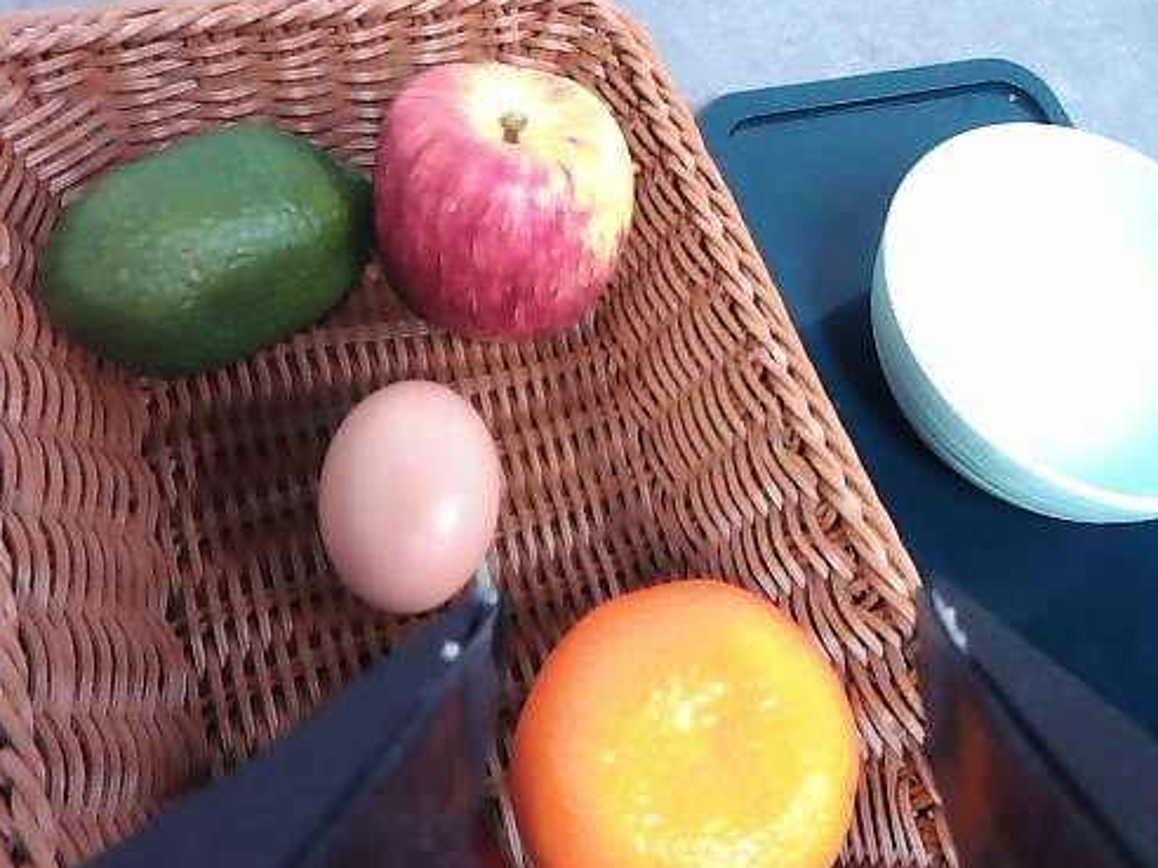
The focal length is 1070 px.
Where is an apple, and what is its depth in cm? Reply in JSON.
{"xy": [504, 163], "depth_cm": 27.2}
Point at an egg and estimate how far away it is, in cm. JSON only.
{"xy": [410, 481], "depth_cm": 25.6}
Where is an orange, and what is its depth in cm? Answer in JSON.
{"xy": [686, 732], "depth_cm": 22.6}
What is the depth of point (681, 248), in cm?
31.2
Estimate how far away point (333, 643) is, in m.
0.27
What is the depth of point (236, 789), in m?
0.08
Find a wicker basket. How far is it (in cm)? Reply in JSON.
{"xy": [149, 619], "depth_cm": 25.4}
